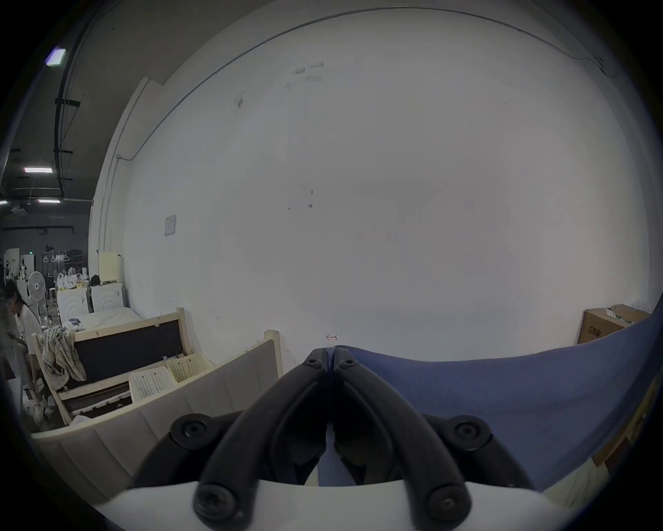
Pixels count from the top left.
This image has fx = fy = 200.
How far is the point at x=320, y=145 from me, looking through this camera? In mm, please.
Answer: 761 millimetres
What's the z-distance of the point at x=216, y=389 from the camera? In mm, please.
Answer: 480 millimetres
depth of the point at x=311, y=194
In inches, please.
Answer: 30.8 inches
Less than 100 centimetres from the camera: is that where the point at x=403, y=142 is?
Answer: Yep
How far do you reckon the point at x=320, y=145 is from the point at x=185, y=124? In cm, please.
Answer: 168.5 centimetres
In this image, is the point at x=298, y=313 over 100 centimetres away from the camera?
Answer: Nope
